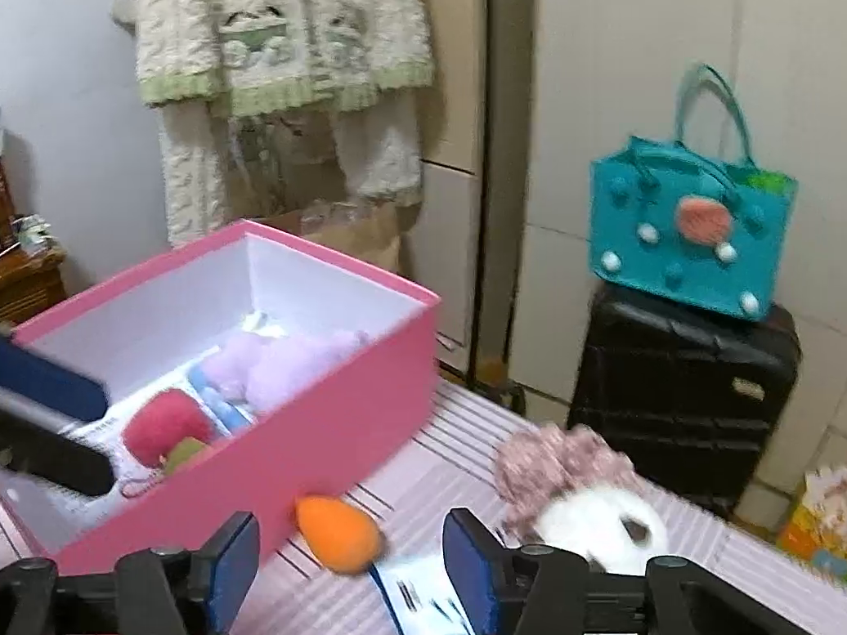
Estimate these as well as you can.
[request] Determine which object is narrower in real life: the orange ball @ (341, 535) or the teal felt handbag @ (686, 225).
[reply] orange ball
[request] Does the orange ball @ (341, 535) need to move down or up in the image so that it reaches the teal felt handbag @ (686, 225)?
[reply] up
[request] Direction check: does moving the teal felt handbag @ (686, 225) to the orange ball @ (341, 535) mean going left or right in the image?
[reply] left
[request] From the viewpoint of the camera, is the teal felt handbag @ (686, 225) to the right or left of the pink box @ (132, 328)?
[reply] right
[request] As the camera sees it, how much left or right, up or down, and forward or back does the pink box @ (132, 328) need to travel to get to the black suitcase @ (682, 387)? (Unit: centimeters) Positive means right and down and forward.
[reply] (68.2, 4.4, 36.8)
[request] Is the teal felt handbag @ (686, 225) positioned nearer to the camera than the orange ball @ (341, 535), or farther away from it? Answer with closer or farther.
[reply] farther
